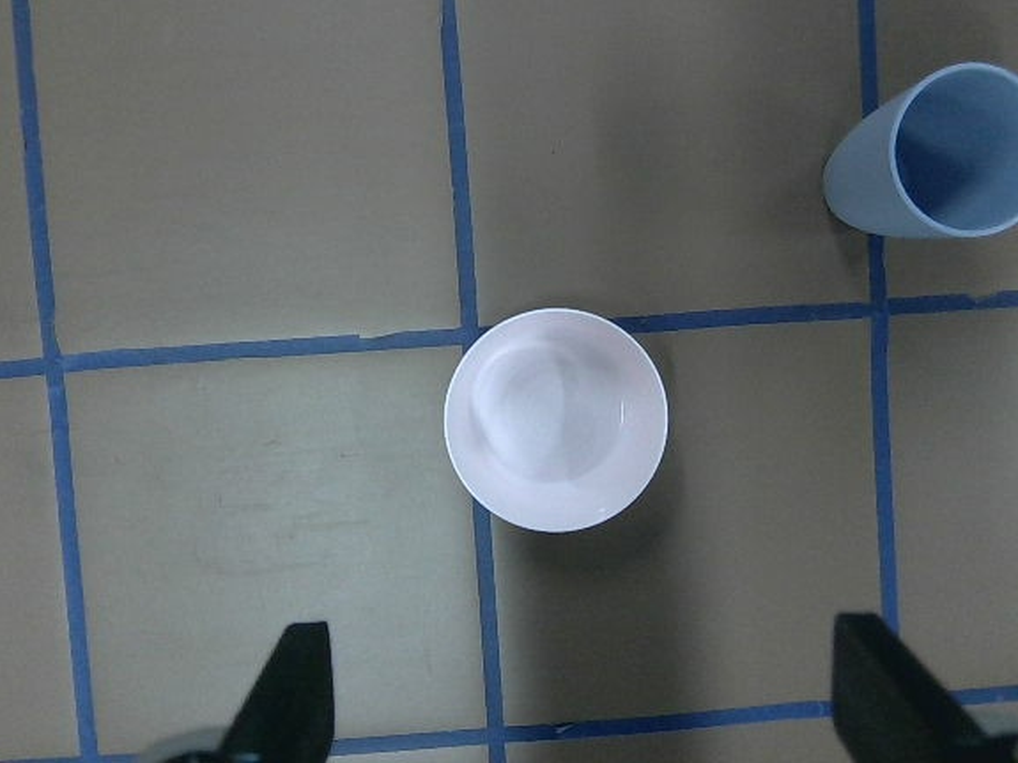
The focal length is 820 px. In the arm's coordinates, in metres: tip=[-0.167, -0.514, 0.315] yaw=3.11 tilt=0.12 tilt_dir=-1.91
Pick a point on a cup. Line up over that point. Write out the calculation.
Cup: at (955, 160)
Where the gripper would land: (519, 438)
Offset right in the image ~ 0.233 m
Offset up in the image ~ 0.149 m
Image right, in the arm's axes = (cos(yaw), sin(yaw)) = (cos(3.11), sin(3.11)) = (-1.000, 0.032)
Image up, in the arm's axes = (-sin(yaw), cos(yaw)) = (-0.032, -1.000)
Move = offset right * image right + offset up * image up = 0.233 * (-1.000, 0.032) + 0.149 * (-0.032, -1.000) = (-0.238, -0.142) m
Target = tip + move = (-0.167, -0.514) + (-0.238, -0.142) = (-0.405, -0.656) m
Distance to move = sqrt((-0.238)**2 + (-0.142)**2) = 0.277 m
Already lined up (within 0.02 m)? 0.277 >= 0.02, so no
